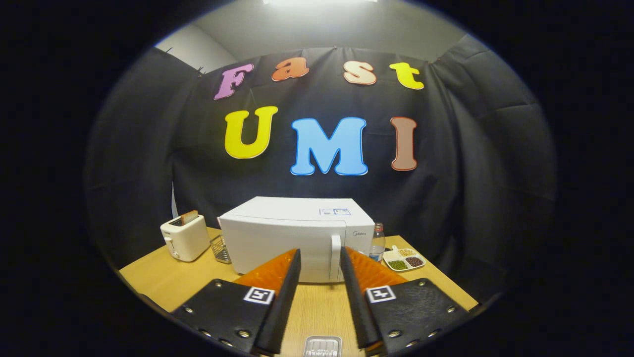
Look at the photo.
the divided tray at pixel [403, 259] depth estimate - 48.8 centimeters
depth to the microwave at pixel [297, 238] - 35.2 centimeters
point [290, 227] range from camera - 34.8 centimeters
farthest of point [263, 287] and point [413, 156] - Point [413, 156]
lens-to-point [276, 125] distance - 72.0 centimeters
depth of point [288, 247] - 35.6 centimeters
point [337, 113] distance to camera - 69.0 centimeters
